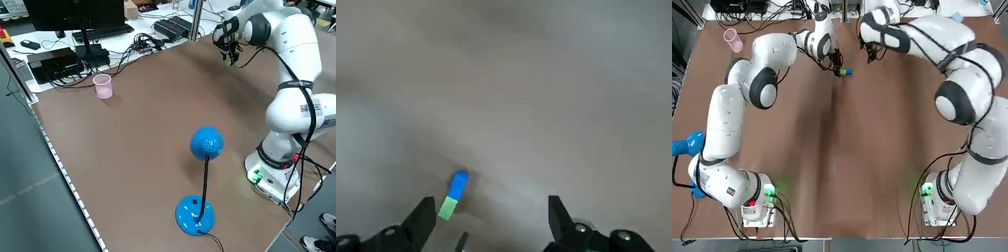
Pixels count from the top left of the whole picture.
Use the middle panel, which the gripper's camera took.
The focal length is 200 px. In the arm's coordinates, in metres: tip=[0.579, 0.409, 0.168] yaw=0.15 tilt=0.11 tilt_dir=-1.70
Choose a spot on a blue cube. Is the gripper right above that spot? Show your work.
Blue cube: at (460, 183)
Spot straight below the gripper: (502, 139)
Offset right in the image: about -0.062 m
Offset up in the image: about -0.061 m
Image right, in the arm's axes = (cos(yaw), sin(yaw)) = (cos(0.15), sin(0.15)) = (0.989, 0.149)
Image up, in the arm's axes = (-sin(yaw), cos(yaw)) = (-0.149, 0.989)
Move = offset right * image right + offset up * image up = -0.062 * (0.989, 0.149) + (-0.061) * (-0.149, 0.989) = (-0.052, -0.070) m
Goal = tip + move = (0.579, 0.409) + (-0.052, -0.070) = (0.527, 0.339) m
Length of the move = sqrt((-0.052)^2 + (-0.070)^2) = 0.087 m
Lined up (within 0.02 m)? 0.087 >= 0.02, so no
